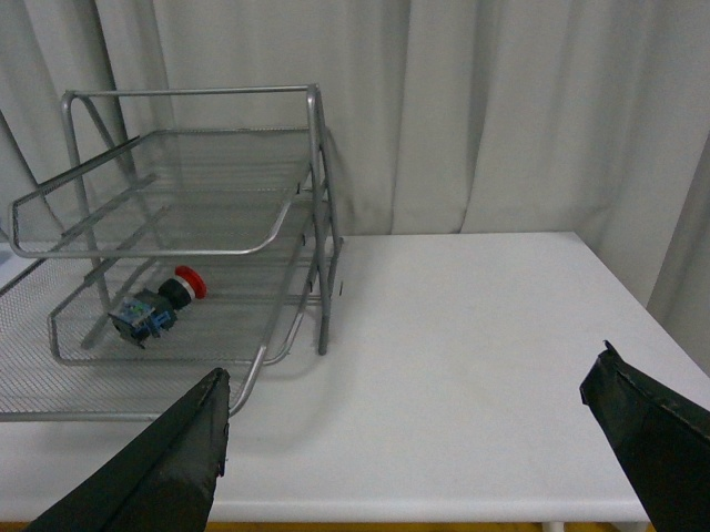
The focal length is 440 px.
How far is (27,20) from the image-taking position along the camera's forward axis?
580 mm

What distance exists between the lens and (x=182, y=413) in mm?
82

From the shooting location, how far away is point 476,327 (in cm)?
53.2

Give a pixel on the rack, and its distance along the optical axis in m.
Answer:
[322,277], 0.499 m

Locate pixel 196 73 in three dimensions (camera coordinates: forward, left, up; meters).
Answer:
(0.611, 0.221, 0.276)

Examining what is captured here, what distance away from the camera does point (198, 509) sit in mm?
84

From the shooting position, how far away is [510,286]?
0.603 metres

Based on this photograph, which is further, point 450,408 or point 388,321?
point 388,321

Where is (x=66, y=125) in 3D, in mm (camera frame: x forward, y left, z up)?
(500, 331, 167)

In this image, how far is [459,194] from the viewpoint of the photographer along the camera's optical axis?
2.282 feet

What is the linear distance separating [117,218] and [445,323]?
0.425 metres

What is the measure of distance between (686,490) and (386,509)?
31.1 cm

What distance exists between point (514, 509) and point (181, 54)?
654 millimetres

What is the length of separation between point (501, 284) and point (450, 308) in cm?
9.5

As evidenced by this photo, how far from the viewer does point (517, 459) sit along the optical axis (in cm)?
37.6

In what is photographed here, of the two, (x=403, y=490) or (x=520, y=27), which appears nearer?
(x=403, y=490)

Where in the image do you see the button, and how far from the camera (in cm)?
[159,305], 38.4 cm

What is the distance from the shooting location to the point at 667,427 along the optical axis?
7.7 cm

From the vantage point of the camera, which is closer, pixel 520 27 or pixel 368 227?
pixel 520 27
